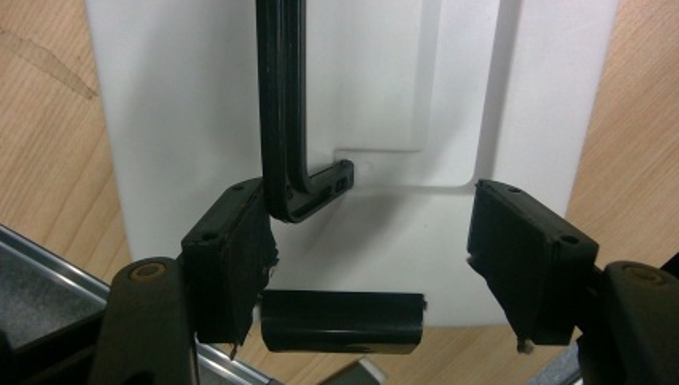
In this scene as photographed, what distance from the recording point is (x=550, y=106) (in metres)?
0.12

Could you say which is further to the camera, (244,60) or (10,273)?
(10,273)

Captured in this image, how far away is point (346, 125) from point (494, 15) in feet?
0.21

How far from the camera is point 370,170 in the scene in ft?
0.44

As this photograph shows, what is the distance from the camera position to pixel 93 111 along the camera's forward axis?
0.494 feet

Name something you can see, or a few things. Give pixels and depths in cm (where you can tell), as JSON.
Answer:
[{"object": "clip", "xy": [340, 320], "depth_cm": 14.5}, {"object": "handle", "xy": [279, 103]}]

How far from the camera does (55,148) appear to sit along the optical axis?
15.6cm

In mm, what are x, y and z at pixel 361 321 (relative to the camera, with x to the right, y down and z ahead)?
(9, 54, 145)

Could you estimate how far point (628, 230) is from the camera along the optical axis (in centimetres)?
16.5

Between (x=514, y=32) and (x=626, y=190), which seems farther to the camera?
(x=626, y=190)

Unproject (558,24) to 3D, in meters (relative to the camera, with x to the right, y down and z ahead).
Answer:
(0.074, -0.057, 0.117)

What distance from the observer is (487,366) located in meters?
0.19

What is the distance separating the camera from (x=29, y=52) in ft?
0.47

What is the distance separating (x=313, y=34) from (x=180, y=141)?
0.06m

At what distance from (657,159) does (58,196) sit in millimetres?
275

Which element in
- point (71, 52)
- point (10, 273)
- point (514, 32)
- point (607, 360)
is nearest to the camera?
point (607, 360)

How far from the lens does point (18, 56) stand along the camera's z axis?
144 millimetres

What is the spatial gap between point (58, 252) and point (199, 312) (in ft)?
0.49
